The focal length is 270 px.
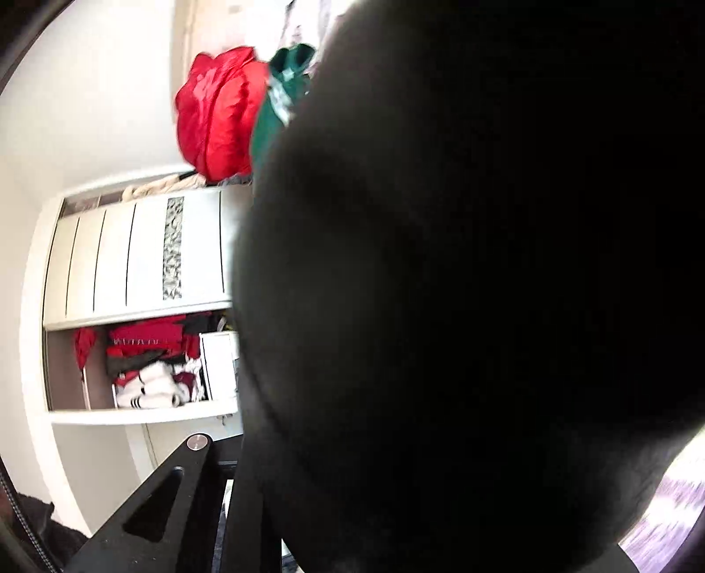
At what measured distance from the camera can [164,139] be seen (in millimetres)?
1629

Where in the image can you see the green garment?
(282, 97)

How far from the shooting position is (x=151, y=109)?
1271 millimetres

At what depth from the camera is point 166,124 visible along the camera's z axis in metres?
1.492

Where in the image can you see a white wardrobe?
(131, 255)

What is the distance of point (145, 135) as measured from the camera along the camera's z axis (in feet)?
4.884

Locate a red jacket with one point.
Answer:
(216, 115)
